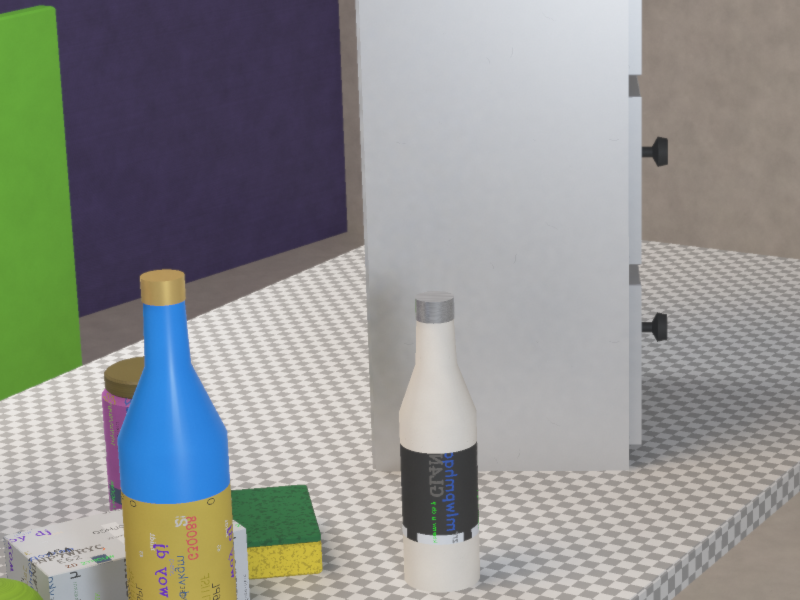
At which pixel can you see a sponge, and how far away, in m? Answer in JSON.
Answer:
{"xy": [279, 531], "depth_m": 1.734}

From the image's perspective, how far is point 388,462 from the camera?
6.385ft

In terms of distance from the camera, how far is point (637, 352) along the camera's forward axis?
192.4 cm

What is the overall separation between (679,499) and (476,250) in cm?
27.6

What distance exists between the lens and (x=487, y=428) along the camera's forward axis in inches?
76.00

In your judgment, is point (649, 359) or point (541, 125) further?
point (649, 359)

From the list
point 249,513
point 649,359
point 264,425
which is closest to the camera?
point 249,513

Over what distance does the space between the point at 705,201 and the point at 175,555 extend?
4098 mm

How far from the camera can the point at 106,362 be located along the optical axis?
228.1 cm

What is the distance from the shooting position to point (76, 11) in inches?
211.57

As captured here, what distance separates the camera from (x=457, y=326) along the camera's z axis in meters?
1.906

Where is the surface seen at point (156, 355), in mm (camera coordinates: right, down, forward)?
(-165, 38, 1478)

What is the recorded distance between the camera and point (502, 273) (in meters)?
1.889

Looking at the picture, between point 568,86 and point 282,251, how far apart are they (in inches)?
168.56

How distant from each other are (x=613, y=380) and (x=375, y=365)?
0.210 meters

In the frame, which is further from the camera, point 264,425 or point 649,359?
point 649,359

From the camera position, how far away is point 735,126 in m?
5.355

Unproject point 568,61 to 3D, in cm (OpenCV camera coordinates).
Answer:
(14.2, -20.1, 183.3)
